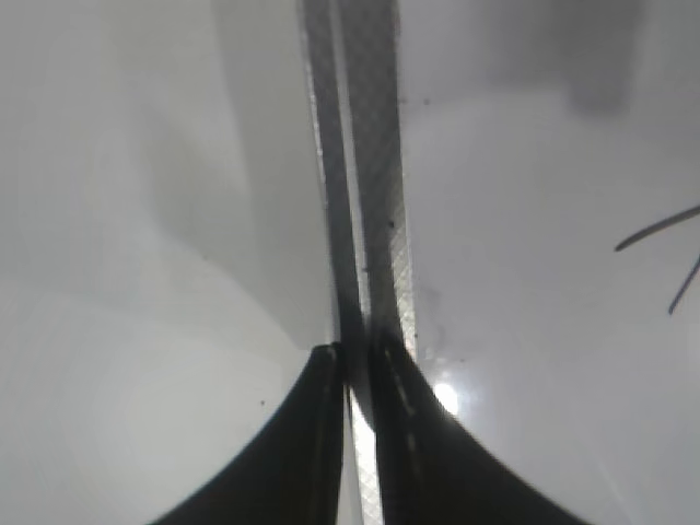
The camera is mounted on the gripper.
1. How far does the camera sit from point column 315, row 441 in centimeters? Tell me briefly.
About 8.0 cm.
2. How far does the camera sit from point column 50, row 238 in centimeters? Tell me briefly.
Maybe 14.5 cm.
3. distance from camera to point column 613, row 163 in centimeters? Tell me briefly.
Looks like 14.0 cm.
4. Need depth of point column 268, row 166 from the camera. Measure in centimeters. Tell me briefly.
13.9 cm from the camera.
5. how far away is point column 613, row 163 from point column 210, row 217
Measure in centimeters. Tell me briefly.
Approximately 10.6 cm.
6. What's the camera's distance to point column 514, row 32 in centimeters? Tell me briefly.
12.6 cm, roughly.
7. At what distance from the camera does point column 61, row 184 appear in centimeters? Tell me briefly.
13.7 cm from the camera.
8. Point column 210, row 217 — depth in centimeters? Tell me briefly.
About 14.3 cm from the camera.
